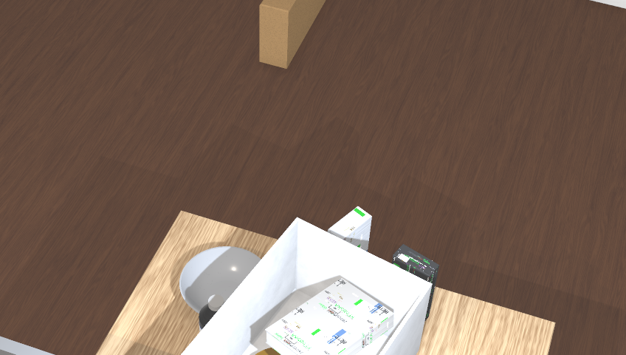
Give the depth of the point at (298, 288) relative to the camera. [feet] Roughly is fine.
7
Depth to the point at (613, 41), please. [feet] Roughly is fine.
13
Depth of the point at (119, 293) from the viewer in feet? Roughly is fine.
10
